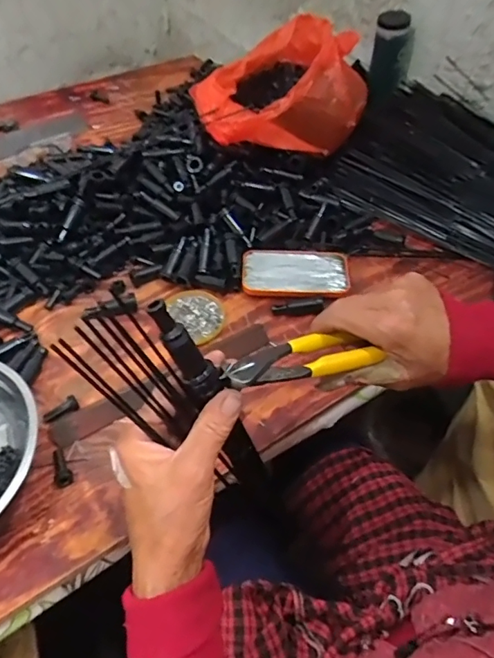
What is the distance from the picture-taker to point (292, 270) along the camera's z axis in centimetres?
69.9

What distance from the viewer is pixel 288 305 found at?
2.158 ft

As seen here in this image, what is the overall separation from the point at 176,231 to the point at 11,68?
152.1 cm

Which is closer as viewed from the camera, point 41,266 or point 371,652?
point 371,652

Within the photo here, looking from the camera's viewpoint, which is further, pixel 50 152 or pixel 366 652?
pixel 50 152

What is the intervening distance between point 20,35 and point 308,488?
1.84 metres

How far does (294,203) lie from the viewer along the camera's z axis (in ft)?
2.46

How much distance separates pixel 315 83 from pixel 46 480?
661mm

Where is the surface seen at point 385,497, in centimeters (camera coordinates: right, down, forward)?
(17.5, 21.3, 63.5)

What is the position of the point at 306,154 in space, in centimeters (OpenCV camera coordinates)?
(9.6, -28.0, 78.6)

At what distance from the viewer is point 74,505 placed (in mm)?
500

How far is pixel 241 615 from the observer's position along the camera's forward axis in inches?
20.06

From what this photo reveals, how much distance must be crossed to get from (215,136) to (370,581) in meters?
0.64

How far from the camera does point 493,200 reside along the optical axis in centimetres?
75.5

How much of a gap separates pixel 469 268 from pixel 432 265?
0.176 ft

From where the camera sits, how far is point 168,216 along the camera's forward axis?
72.9 cm

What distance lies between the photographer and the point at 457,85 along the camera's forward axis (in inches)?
34.84

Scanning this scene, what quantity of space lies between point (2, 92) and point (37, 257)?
1428 mm

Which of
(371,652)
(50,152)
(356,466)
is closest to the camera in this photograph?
(371,652)

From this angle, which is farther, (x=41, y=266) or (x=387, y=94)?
(x=387, y=94)

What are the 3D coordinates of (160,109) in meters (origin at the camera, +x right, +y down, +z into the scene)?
(-0.173, -0.441, 0.987)

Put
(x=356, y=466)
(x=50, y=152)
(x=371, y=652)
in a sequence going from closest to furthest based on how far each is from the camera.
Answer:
(x=371, y=652) → (x=356, y=466) → (x=50, y=152)

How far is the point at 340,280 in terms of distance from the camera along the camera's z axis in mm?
684
